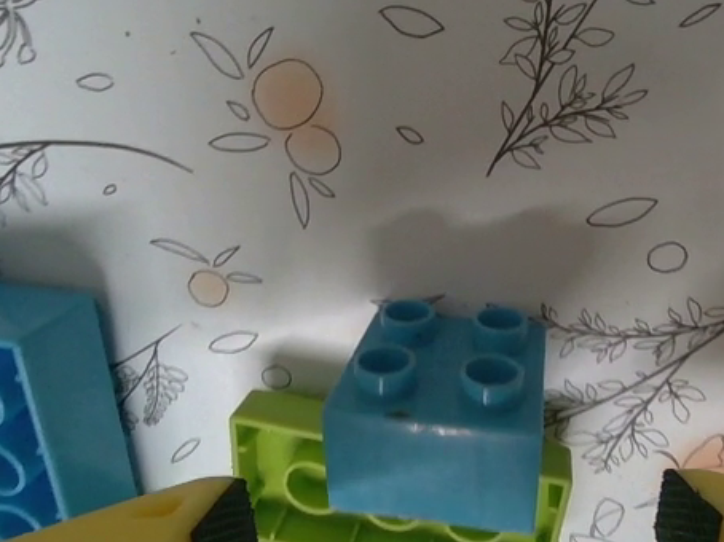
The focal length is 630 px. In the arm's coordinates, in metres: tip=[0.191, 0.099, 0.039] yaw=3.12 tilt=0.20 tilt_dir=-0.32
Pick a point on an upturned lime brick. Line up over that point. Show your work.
Upturned lime brick: at (412, 536)
Going straight down, the gripper lands at: (455, 501)
Offset right in the picture ≈ -0.013 m
Offset up in the picture ≈ -0.032 m
Picture right, in the arm's axes = (cos(yaw), sin(yaw)) = (cos(3.12), sin(3.12)) = (-1.000, 0.022)
Picture up, in the arm's axes = (-sin(yaw), cos(yaw)) = (-0.022, -1.000)
Move = offset right · picture right + offset up · picture up = -0.013 · (-1.000, 0.022) + (-0.032) · (-0.022, -1.000) = (0.014, 0.032) m
New position = tip + move = (0.191, 0.099) + (0.014, 0.032) = (0.205, 0.131) m
Distance to move = √(0.014² + 0.032²) = 0.035 m
Lined up before moving (within 0.02 m)? 0.035 ≥ 0.02, so no
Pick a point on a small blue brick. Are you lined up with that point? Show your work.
Small blue brick: at (440, 424)
Going straight down, the gripper lands at: (455, 501)
Offset right in the picture ≈ -0.001 m
Offset up in the picture ≈ 0.015 m
Picture right, in the arm's axes = (cos(yaw), sin(yaw)) = (cos(3.12), sin(3.12)) = (-1.000, 0.022)
Picture up, in the arm's axes = (-sin(yaw), cos(yaw)) = (-0.022, -1.000)
Move = offset right · picture right + offset up · picture up = -0.001 · (-1.000, 0.022) + 0.015 · (-0.022, -1.000) = (0.001, -0.015) m
New position = tip + move = (0.191, 0.099) + (0.001, -0.015) = (0.192, 0.084) m
Distance to move = √(0.001² + (-0.015)²) = 0.015 m
Lined up (within 0.02 m)? 0.015 < 0.02, so yes
